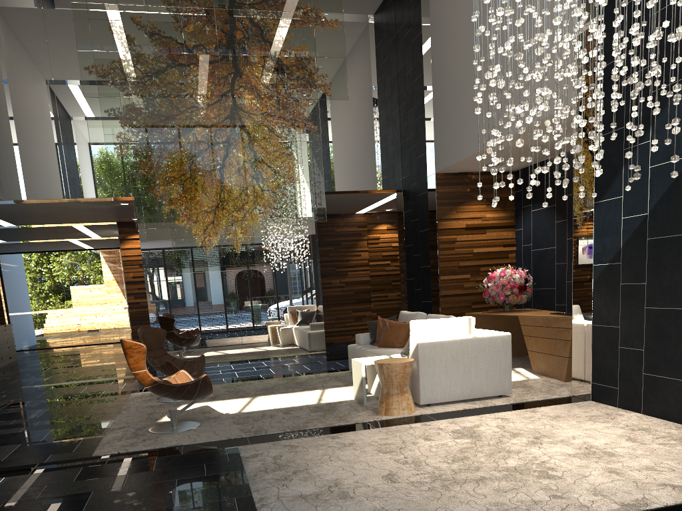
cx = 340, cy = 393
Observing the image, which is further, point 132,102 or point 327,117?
point 327,117

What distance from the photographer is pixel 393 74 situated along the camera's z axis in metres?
9.39

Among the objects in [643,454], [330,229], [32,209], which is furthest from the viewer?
[330,229]

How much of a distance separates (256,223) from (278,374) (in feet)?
7.34

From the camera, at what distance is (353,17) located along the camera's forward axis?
29.8 ft

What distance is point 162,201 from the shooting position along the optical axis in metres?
7.99

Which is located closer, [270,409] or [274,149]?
[270,409]

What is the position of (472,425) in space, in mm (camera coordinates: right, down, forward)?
(1137, 278, 4962)

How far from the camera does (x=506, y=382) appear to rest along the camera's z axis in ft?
19.5

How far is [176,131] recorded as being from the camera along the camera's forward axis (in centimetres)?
789

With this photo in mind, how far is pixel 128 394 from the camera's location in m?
7.88

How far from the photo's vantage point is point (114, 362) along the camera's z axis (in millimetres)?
11961

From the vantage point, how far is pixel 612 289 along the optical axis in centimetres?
515

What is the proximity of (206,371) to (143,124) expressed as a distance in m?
3.71

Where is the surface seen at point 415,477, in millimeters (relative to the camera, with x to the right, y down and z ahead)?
(489, 550, 3751)

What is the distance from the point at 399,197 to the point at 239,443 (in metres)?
6.58

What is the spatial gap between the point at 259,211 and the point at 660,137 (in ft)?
17.6

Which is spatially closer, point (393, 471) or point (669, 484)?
point (669, 484)

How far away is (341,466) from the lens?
409 centimetres

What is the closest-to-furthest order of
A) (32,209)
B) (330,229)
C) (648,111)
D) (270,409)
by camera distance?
(648,111)
(270,409)
(32,209)
(330,229)

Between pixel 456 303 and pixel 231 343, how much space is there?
3674mm

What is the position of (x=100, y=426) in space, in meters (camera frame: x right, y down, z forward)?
(-2.51, 0.34, 5.98)

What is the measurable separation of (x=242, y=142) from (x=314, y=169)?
109 cm
